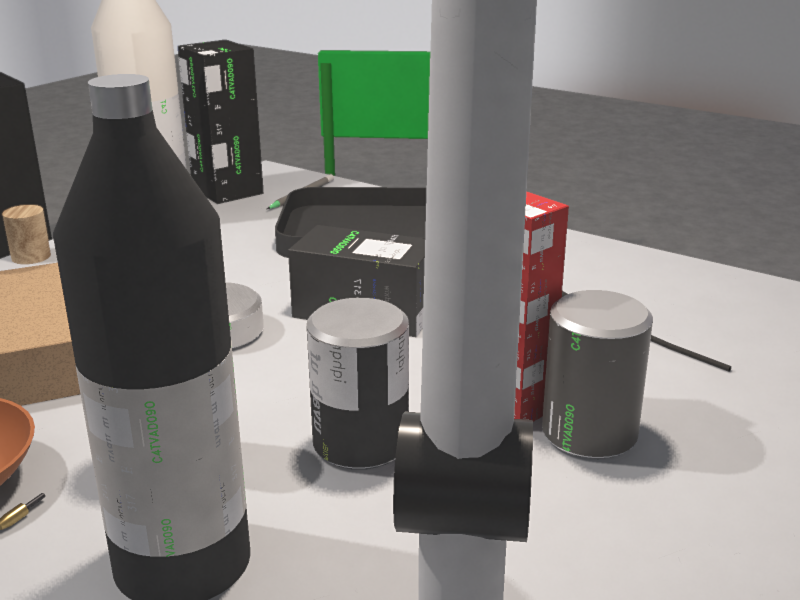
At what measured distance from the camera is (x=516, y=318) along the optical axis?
40.1 cm

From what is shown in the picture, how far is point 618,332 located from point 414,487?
30.4 centimetres

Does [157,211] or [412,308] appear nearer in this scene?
[157,211]

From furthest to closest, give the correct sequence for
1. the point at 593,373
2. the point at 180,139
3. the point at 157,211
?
the point at 180,139 → the point at 593,373 → the point at 157,211

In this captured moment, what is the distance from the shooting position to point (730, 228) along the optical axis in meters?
3.606

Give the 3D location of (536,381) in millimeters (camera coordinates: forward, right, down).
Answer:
(743, 107, 64)

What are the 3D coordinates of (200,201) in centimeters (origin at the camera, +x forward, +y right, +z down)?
(50.6, -10.6, -5.3)

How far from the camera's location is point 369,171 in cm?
424.6

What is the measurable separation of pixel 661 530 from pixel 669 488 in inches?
1.93

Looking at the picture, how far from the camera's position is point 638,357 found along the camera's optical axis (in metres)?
0.680

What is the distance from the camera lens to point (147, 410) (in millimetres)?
515

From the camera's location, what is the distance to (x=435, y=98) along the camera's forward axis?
378 mm

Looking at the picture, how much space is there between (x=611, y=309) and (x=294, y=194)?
1.919 feet

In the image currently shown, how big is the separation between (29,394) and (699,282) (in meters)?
0.665

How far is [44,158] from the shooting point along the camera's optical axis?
4.440m

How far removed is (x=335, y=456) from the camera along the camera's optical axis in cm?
69.8

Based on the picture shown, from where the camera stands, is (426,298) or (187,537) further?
(187,537)

